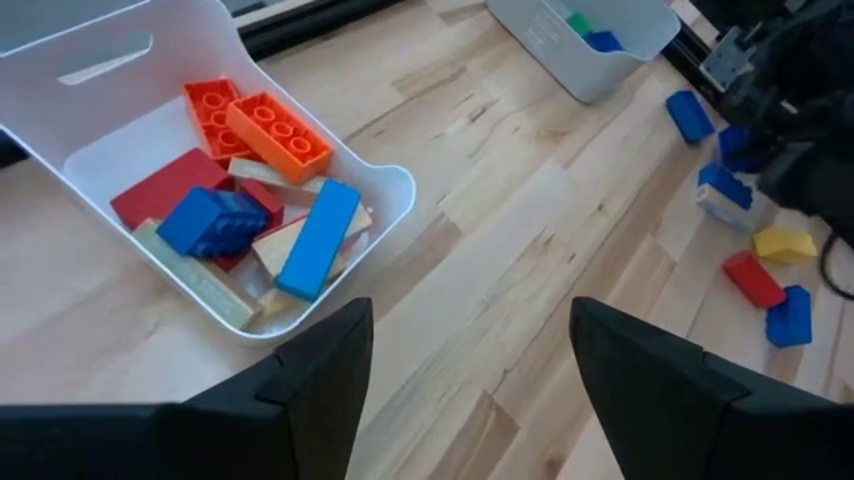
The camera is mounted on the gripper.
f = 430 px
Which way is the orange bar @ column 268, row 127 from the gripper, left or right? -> Left
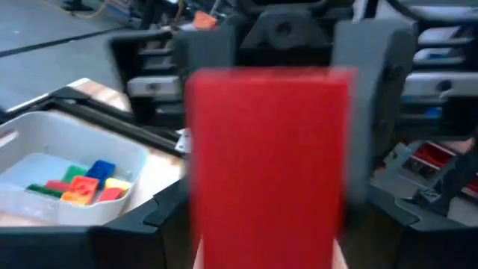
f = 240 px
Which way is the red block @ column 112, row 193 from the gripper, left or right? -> Left
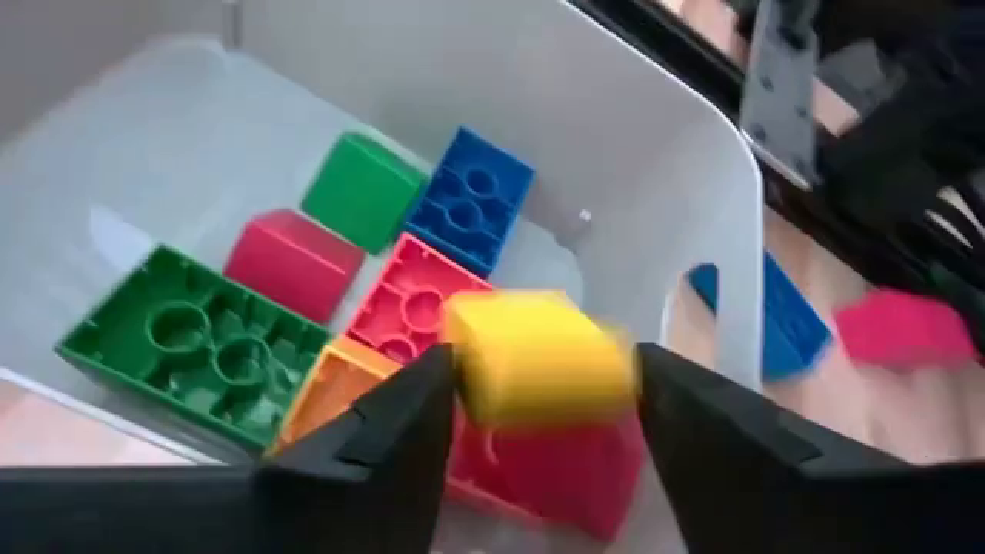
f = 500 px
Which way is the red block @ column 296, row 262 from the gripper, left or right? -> Left
